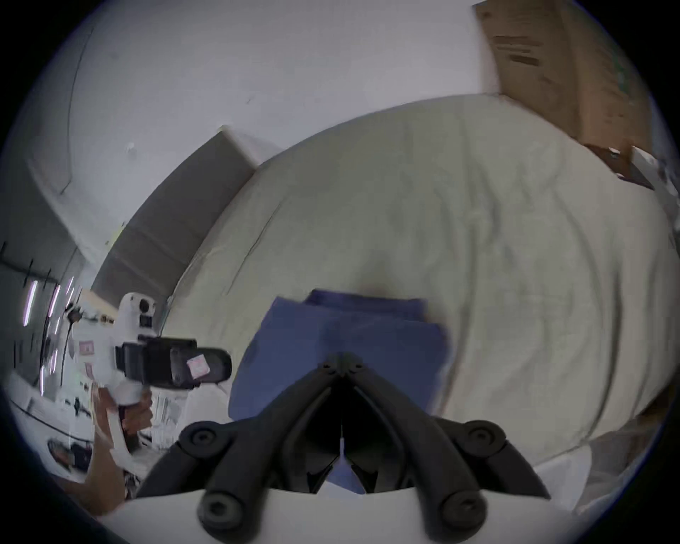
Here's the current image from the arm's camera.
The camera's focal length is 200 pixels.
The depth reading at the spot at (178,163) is 45.8 inches.
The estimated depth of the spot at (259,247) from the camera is 18.3 inches.
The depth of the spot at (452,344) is 7.1 inches.
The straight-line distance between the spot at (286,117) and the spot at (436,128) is 33.6 inches.
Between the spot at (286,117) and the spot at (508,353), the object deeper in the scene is the spot at (286,117).
